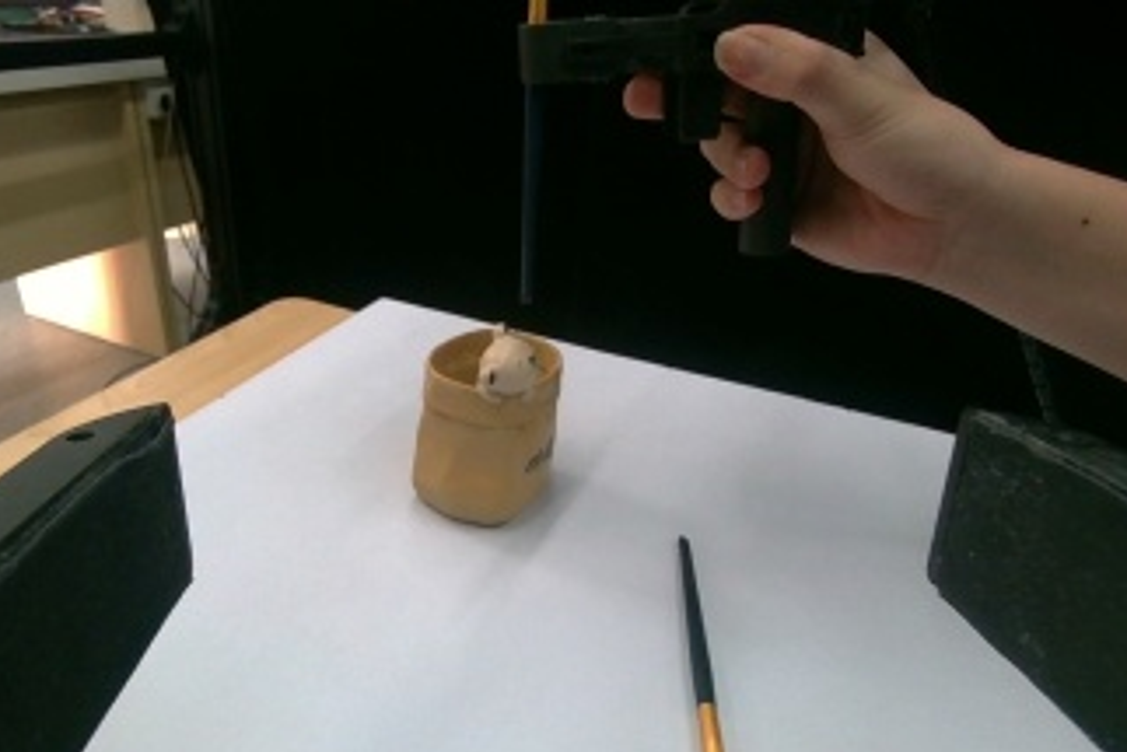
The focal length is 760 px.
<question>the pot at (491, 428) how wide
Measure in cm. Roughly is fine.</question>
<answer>Roughly 7 cm</answer>
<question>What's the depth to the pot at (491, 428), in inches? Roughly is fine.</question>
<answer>Roughly 15 in</answer>
